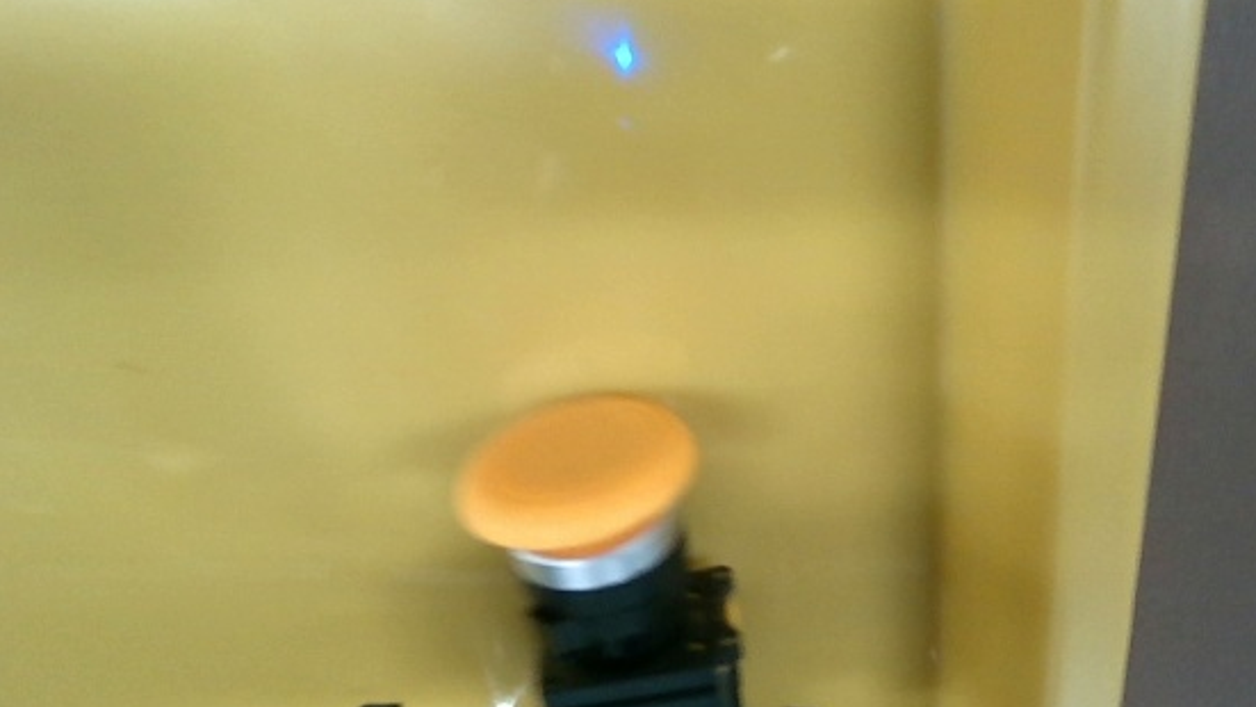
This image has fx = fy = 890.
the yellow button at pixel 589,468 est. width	39 mm
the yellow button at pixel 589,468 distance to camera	144 mm
